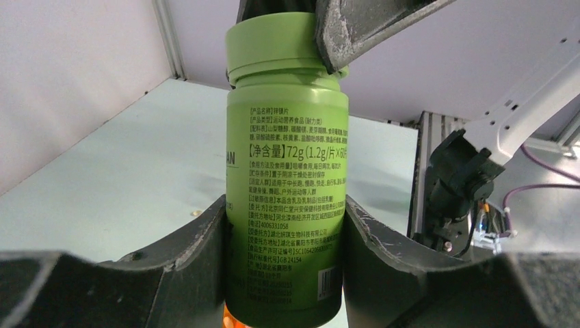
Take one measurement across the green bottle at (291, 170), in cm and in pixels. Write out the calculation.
Physical size ≈ 4.5 cm
Endpoints: (227, 170), (346, 170)
Apparent size = 346 - 227 = 119 px
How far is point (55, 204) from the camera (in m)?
0.521
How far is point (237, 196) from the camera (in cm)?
10.7
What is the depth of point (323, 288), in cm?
10.9
